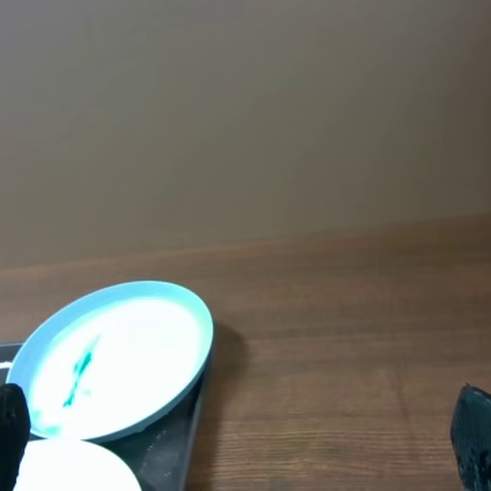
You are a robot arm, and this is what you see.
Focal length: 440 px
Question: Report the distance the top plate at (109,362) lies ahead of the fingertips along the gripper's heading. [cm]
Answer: Roughly 24.9 cm.

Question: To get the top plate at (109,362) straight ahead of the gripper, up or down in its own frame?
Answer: Down.

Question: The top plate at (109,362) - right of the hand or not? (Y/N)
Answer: N.

